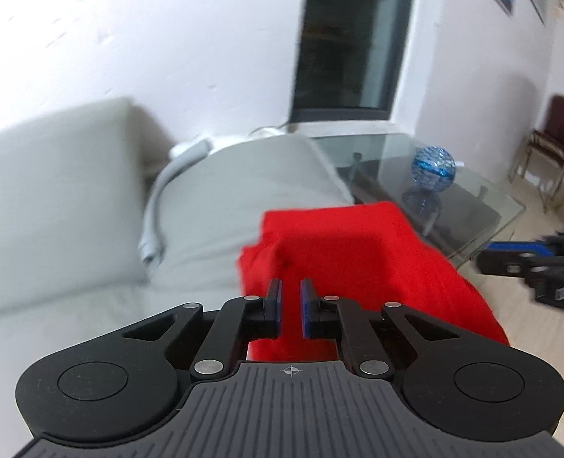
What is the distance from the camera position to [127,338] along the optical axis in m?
0.069

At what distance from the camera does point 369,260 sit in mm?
222

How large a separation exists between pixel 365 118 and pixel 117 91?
729 mm

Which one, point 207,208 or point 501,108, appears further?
point 501,108

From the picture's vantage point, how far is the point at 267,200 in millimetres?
312

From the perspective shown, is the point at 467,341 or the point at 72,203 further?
the point at 72,203

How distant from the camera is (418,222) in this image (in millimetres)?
466

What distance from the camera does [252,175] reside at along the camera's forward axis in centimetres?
34.4

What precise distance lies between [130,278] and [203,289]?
16.4 centimetres

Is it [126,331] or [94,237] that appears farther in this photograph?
[94,237]

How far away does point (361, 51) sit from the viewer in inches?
27.81

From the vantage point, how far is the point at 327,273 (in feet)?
0.689

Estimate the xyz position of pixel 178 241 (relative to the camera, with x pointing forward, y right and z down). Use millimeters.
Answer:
(317, -123, 15)

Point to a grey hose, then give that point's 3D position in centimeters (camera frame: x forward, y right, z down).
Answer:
(150,214), at (35.8, -18.2, -1.9)

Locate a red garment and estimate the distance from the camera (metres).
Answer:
(348, 256), 0.224 metres

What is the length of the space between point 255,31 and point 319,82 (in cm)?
30.9

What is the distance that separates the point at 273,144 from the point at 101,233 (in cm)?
27.7

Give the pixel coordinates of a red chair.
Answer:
(559, 135)

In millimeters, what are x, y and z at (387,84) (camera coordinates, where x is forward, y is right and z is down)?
(833, 360, -499)

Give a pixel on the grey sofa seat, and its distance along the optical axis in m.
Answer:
(107,317), 0.292 m

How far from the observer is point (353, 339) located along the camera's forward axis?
72 mm
